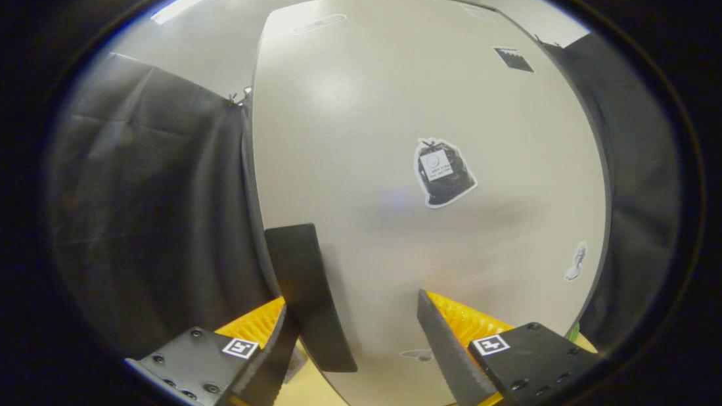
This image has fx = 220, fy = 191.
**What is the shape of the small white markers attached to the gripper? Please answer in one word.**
Square

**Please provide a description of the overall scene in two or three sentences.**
A gripper with black and yellow fingers is positioned in front of a large, pale, smooth panel that bears several stickers and a dark piece near its lower left. Dark fabric hangs on both sides of the panel, and the wide-angle lens gives the view a rounded, dark border.

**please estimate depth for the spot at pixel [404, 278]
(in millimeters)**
149

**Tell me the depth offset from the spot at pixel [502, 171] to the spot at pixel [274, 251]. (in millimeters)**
-28

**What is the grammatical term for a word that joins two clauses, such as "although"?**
Such a word is called a conjunction.

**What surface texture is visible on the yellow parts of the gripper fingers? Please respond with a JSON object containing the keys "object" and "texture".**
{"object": "yellow parts of the gripper fingers", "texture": "ridged"}

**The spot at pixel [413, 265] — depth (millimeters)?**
149

